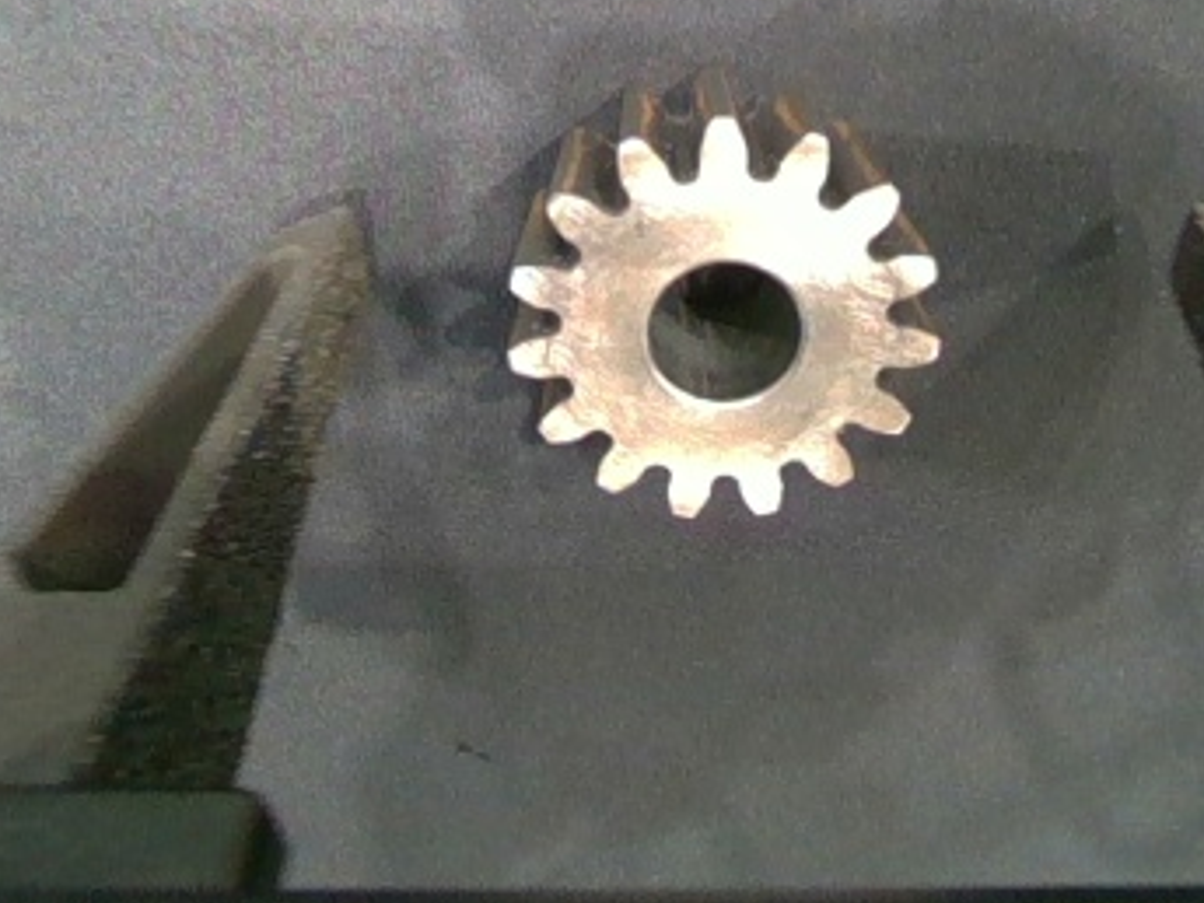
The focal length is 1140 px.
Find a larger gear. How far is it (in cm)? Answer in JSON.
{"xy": [698, 327], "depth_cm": 13.0}
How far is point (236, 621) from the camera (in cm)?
8.7
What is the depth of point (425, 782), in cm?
16.5
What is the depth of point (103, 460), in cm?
8.7
